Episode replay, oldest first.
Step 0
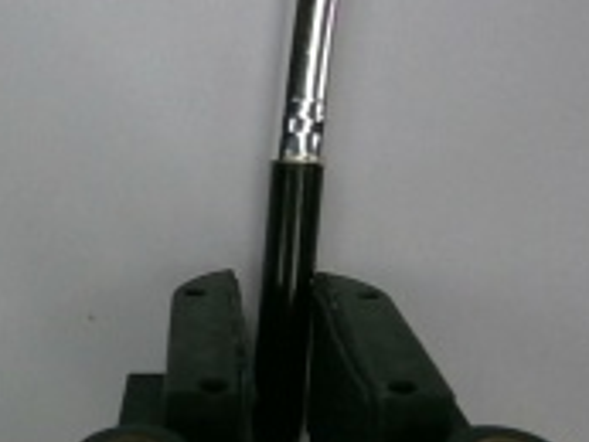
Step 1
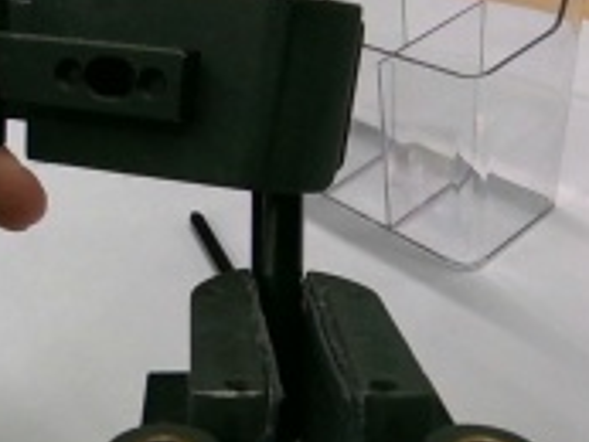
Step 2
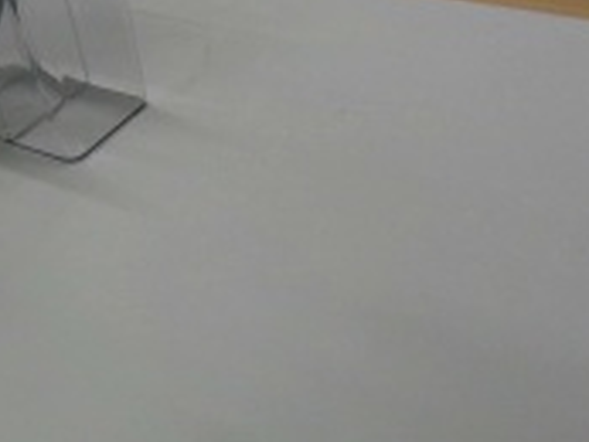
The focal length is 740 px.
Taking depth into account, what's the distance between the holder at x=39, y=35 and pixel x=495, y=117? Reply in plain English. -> I'd say 0.198 m.
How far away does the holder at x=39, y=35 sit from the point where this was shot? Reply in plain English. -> Looks like 0.298 m.
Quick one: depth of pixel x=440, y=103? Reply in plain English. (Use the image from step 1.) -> Looks like 0.266 m.
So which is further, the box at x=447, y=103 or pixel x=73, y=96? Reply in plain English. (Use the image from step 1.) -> The box at x=447, y=103 is further.
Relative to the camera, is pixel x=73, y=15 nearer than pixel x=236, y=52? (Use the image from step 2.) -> Yep
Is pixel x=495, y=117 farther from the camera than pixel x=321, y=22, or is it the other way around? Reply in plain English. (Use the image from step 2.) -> It's pixel x=321, y=22.
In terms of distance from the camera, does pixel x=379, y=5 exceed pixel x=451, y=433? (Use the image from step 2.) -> Yep
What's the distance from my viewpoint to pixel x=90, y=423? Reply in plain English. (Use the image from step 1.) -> Roughly 0.265 m.
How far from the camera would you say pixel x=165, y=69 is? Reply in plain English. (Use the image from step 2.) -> Its depth is about 0.396 m.
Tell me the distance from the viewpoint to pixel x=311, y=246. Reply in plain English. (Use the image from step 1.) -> Pixel x=311, y=246 sits about 0.330 m away.
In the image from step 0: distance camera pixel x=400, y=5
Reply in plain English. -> 0.114 m from the camera.
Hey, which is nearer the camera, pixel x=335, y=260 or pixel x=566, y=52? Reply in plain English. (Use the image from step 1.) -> I'd say pixel x=566, y=52.
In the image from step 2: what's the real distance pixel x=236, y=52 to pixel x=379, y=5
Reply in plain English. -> Just about 0.089 m.
